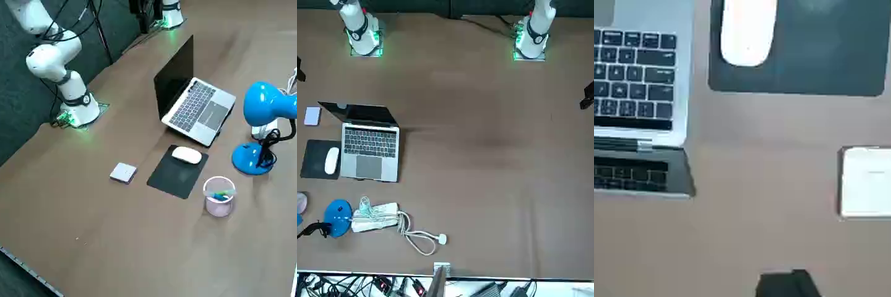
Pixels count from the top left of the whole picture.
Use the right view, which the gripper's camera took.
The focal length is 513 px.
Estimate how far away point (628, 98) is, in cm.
52.6
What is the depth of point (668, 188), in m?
0.327
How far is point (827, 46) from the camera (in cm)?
59.2
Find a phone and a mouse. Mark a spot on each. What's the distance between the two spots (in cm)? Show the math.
Phone: pixel (874, 184), depth ≈ 60.8 cm
Mouse: pixel (749, 12), depth ≈ 56.1 cm
Offset across the image ≈ 24.9 cm
Depth offset = 60.8 - 56.1 = 4.7 cm
Total distance = sqrt(offset across the image^2 + depth offset^2) = sqrt(24.9^2 + 4.7^2) = 25.3 cm
